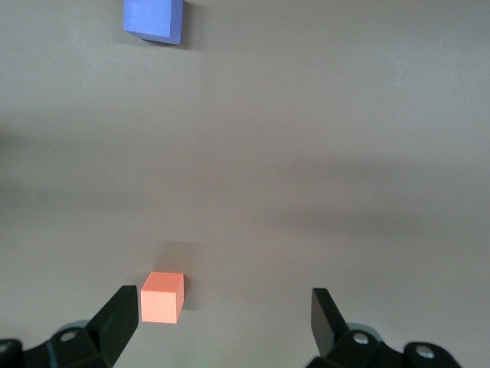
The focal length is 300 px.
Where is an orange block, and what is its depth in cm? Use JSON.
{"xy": [161, 297], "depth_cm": 49.7}
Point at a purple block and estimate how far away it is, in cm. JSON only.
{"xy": [153, 19], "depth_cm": 37.5}
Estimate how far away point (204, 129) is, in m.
0.474
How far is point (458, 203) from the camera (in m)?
0.508
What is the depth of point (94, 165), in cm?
49.2
